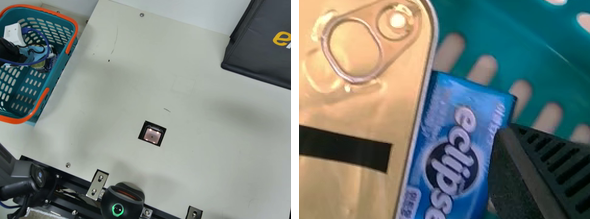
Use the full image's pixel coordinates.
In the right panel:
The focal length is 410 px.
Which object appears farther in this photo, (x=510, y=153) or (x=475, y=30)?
(x=475, y=30)

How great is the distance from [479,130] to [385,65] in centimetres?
5.2

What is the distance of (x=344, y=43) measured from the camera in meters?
0.132

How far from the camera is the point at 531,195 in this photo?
0.093m

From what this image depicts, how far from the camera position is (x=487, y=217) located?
0.177 m

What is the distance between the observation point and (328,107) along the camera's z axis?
0.130m

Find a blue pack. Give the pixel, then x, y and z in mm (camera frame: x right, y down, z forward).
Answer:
(455, 163), at (4, 21, 164)

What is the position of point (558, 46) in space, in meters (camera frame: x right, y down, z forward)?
(0.050, -0.028, 0.193)

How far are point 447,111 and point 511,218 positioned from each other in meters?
0.066

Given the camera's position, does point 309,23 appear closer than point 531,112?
Yes

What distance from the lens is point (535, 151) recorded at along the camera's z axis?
0.108 metres

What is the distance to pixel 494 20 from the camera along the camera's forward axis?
0.626ft

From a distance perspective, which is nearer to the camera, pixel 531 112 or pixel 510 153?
pixel 510 153

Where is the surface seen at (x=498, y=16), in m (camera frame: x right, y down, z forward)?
(0.024, -0.042, 0.191)

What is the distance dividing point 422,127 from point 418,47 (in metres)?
0.037

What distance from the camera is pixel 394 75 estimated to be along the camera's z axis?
0.136m

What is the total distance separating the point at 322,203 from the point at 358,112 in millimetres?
32

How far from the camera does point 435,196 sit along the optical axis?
16.2 centimetres
